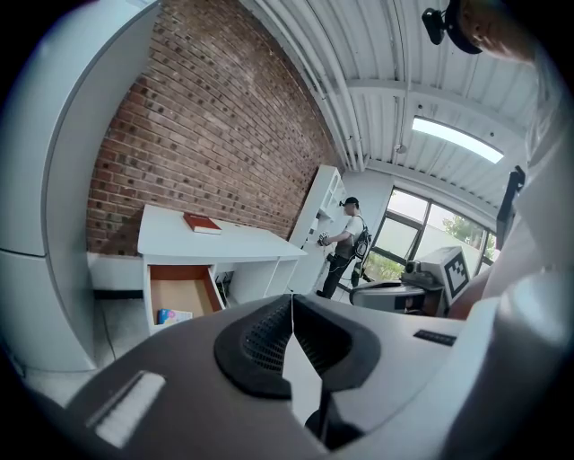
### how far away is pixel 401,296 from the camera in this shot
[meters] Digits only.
0.140

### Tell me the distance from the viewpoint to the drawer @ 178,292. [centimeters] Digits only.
50.3

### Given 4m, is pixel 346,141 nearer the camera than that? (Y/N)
Y.

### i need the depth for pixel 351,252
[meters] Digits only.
1.697

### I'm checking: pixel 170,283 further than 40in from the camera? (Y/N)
N.

